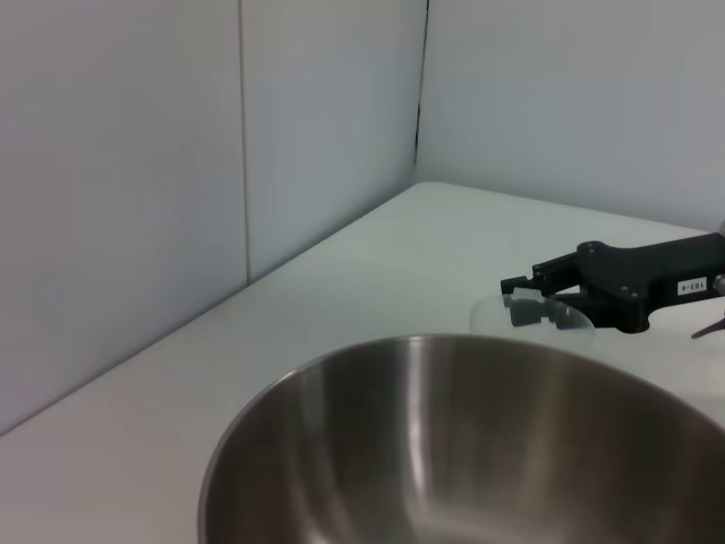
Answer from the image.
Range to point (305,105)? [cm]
63.6 cm
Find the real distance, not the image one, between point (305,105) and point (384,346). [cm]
34.4 cm
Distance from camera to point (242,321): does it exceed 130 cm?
no
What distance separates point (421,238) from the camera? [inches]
28.5 in
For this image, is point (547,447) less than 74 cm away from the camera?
yes
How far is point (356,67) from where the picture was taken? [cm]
71.0 cm
